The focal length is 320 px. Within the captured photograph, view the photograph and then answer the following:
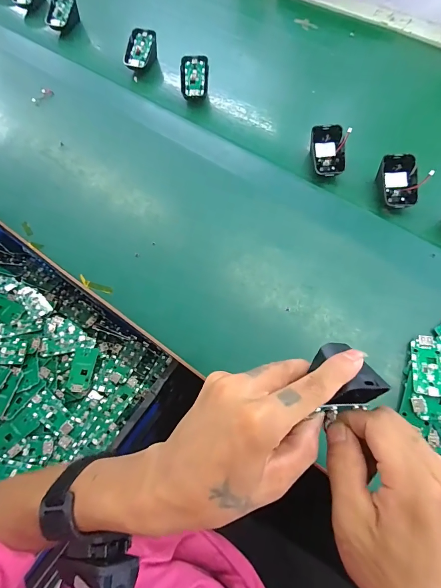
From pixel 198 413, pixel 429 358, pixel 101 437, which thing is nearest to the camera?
pixel 198 413

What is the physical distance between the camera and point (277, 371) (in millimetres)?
212

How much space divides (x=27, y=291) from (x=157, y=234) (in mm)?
249

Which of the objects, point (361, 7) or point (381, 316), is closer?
point (381, 316)

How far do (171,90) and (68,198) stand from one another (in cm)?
26.8

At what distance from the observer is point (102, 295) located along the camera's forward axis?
15.45 inches

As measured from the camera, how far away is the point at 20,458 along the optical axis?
397 millimetres

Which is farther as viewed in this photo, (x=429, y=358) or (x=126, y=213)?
(x=126, y=213)

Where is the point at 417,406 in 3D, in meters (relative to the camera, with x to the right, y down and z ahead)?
(0.198, 0.113, 0.321)

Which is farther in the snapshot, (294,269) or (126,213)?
(126,213)

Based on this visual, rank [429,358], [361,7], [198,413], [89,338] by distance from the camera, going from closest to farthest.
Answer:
[198,413]
[429,358]
[89,338]
[361,7]

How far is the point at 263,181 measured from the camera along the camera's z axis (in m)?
0.462

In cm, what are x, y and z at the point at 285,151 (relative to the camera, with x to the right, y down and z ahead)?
(9.7, -21.4, 48.0)

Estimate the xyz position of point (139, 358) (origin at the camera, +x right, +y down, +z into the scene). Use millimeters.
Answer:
(-118, 95, 467)

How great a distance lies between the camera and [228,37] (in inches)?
24.29

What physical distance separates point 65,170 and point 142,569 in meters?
0.547

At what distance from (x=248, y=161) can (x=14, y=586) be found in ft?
1.711

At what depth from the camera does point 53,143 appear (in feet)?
1.631

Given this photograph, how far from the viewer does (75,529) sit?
0.219 m

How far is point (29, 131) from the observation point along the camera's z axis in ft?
1.683

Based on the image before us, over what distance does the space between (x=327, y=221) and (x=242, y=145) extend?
0.594 ft

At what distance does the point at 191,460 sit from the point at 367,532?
105 millimetres

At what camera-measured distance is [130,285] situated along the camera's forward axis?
0.397 meters
